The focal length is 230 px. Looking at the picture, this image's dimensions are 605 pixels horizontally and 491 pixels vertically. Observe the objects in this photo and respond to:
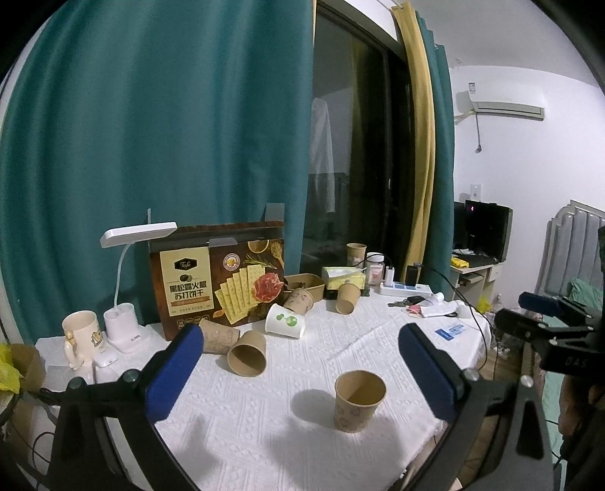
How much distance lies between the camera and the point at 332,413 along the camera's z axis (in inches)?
12.28

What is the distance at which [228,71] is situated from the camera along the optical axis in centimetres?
46.8

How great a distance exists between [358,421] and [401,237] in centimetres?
113.1

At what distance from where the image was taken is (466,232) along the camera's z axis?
155.5 cm

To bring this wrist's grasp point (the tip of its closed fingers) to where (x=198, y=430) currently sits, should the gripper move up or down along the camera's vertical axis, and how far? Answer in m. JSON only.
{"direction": "down", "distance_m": 0.224}

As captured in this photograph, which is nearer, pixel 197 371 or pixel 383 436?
pixel 383 436

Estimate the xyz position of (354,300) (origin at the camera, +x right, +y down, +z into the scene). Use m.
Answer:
(0.155, 0.120, 0.636)

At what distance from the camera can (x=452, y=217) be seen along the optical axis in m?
1.05

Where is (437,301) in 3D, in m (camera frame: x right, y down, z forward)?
(0.450, 0.143, 0.650)

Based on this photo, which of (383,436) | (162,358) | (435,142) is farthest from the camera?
(435,142)

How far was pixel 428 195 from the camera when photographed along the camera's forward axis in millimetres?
1067

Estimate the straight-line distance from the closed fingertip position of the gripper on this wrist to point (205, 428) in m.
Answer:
0.29

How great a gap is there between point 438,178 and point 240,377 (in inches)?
49.81

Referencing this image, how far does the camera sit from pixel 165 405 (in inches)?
2.47

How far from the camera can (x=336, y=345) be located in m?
0.50

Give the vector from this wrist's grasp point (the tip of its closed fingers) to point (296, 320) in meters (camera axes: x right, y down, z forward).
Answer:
(-0.006, 0.108, 0.382)

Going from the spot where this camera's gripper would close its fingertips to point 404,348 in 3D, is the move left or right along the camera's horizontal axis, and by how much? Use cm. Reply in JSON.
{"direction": "right", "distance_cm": 5.1}

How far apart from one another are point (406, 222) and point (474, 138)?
1514 millimetres

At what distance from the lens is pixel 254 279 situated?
563 mm

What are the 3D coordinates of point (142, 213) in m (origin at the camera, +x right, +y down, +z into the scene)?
(-0.375, -0.105, 0.455)

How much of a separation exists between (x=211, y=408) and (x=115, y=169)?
53.3 cm

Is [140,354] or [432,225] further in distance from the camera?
[432,225]

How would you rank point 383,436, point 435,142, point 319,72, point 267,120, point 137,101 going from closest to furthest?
point 383,436 < point 137,101 < point 267,120 < point 435,142 < point 319,72

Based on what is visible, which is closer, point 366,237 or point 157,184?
point 157,184

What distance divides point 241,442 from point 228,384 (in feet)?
0.42

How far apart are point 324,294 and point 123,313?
58.4 cm

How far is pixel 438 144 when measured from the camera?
3.265 ft
